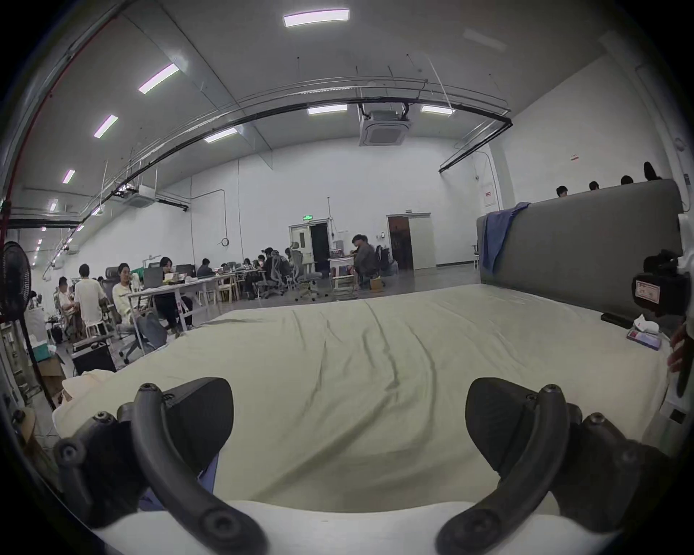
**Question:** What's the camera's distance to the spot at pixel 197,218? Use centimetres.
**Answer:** 688.4 cm.

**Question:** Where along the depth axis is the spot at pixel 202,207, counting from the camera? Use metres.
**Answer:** Roughly 6.833 m from the viewpoint.

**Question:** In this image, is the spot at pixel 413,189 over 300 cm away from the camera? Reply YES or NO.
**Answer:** YES

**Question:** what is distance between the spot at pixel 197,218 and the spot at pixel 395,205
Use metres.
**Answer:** I'd say 7.953 m.

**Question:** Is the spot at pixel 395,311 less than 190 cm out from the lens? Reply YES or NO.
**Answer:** YES

